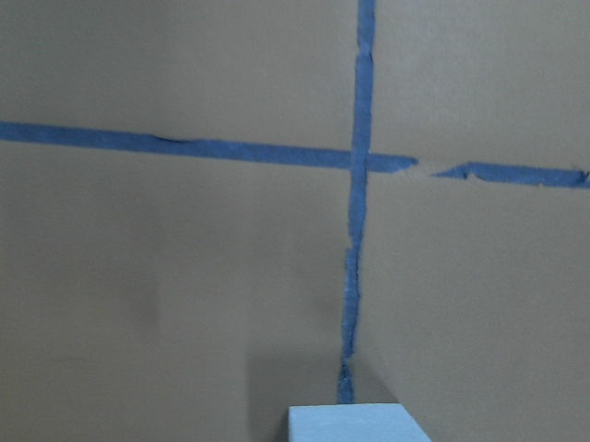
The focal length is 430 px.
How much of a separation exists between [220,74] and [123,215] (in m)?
0.092

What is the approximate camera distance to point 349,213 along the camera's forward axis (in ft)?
0.763

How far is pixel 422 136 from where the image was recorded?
23.7 centimetres

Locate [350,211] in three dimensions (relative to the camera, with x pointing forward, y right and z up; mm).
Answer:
(233, 30, 7)

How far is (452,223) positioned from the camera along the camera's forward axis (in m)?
0.235

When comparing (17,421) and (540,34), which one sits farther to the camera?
(540,34)

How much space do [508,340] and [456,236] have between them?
0.208 ft

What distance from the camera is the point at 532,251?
0.777 feet

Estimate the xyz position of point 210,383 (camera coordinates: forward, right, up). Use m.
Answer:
(0.225, -0.044, -0.084)

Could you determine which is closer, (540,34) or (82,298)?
(82,298)

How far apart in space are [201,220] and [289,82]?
89 mm

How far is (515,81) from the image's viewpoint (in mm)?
241

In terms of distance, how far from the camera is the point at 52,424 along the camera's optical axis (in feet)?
0.720

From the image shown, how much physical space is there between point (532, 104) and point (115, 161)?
0.232m

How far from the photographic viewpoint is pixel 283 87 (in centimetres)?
23.4

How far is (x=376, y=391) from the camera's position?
229mm

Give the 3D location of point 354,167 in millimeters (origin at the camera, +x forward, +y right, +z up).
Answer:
(234, 32, 31)

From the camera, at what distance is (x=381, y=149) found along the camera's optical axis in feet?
0.772

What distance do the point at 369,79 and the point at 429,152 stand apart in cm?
5.2

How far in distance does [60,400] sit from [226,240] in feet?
0.387
